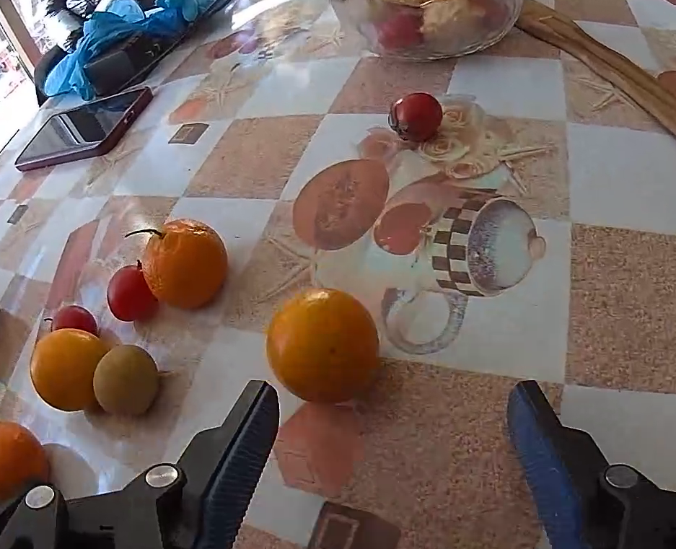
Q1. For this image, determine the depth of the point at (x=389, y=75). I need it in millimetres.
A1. 242 mm

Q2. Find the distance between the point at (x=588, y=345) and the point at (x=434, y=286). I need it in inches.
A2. 2.2 in

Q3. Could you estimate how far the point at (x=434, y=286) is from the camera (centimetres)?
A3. 15.2 cm

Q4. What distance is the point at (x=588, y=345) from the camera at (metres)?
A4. 0.124 m

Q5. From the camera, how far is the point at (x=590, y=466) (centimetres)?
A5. 7.3 cm

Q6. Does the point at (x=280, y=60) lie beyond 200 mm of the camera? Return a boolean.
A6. true

